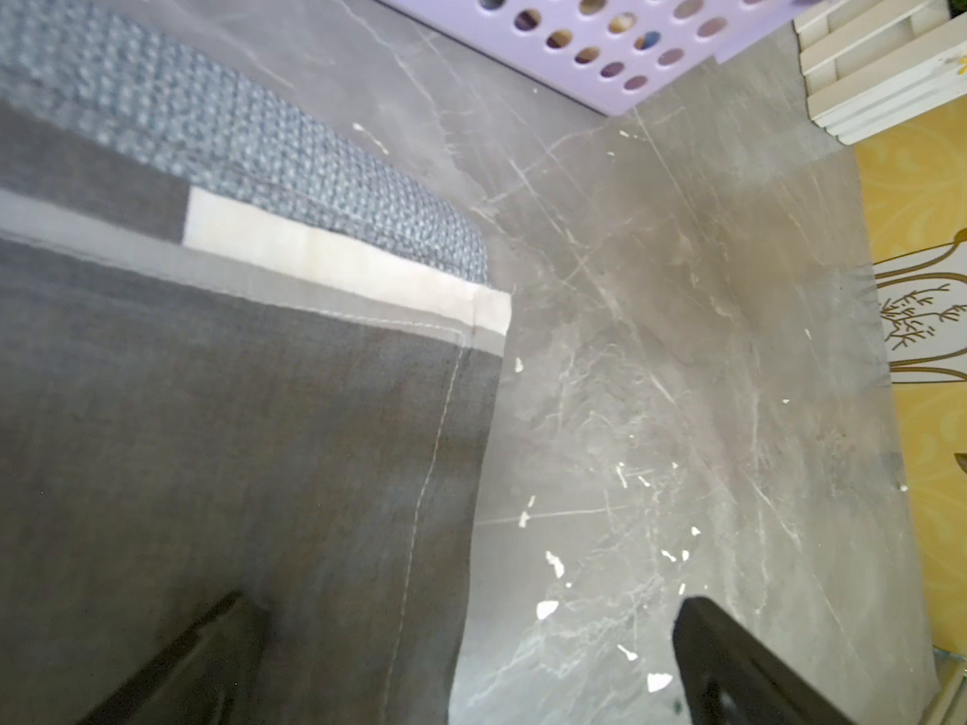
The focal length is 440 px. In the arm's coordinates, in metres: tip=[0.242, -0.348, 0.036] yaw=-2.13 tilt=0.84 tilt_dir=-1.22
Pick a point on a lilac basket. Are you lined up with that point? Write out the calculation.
Lilac basket: pixel (608, 46)
Spot straight below the gripper: (399, 585)
Error right in the image ≈ 0.066 m
Error up in the image ≈ 0.168 m
Image right, in the arm's axes = (cos(yaw), sin(yaw)) = (cos(-2.13), sin(-2.13)) = (-0.531, -0.848)
Image up, in the arm's axes = (-sin(yaw), cos(yaw)) = (0.848, -0.531)
Move = error right × image right + error up × image up = 0.066 × (-0.531, -0.848) + 0.168 × (0.848, -0.531) = (0.107, -0.145) m
New position = tip + move = (0.242, -0.348) + (0.107, -0.145) = (0.349, -0.493) m
Distance to move = √(0.107² + (-0.145)²) = 0.180 m
Lined up (within 0.02 m)? 0.180 ≥ 0.02, so no
